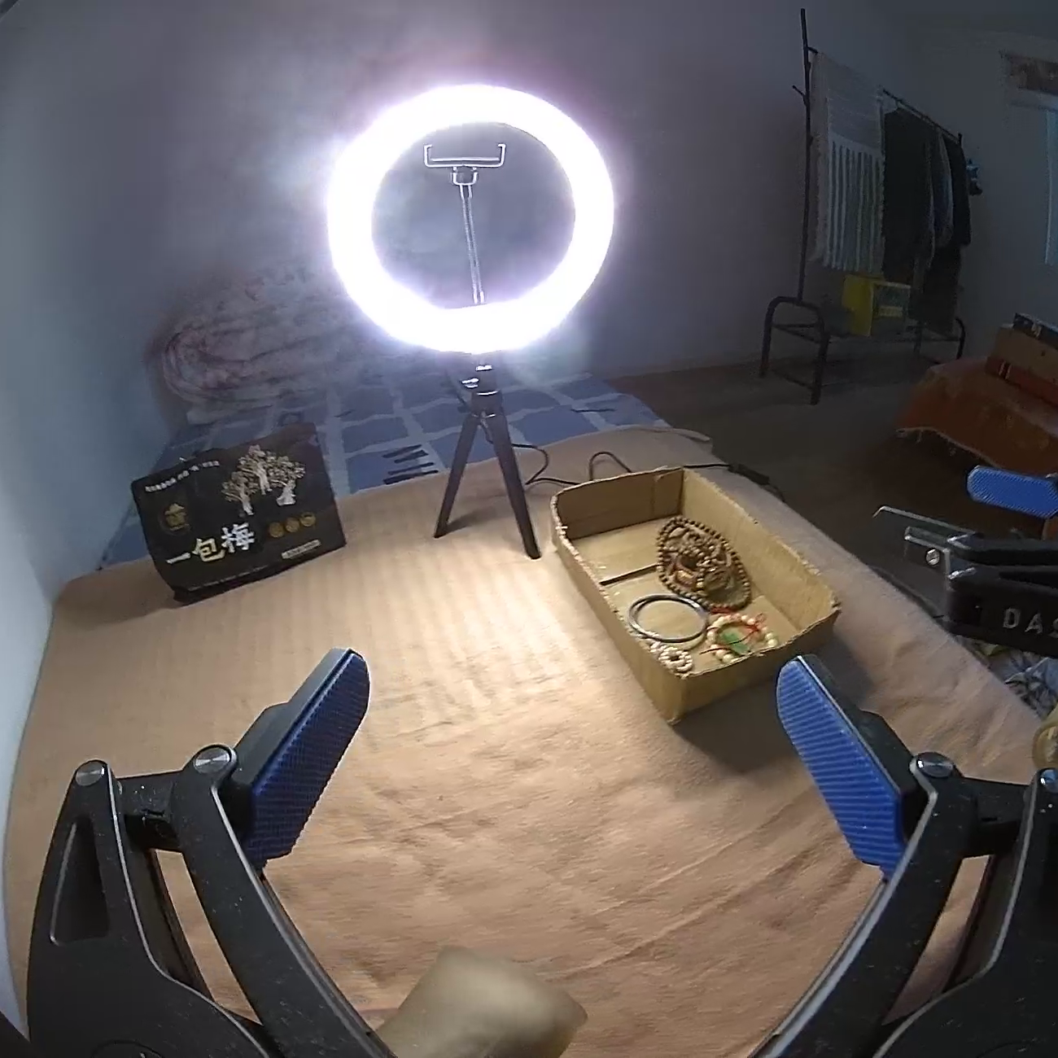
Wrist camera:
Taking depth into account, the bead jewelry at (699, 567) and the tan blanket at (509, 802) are 0.27 meters apart.
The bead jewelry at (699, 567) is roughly 0.10 meters across.
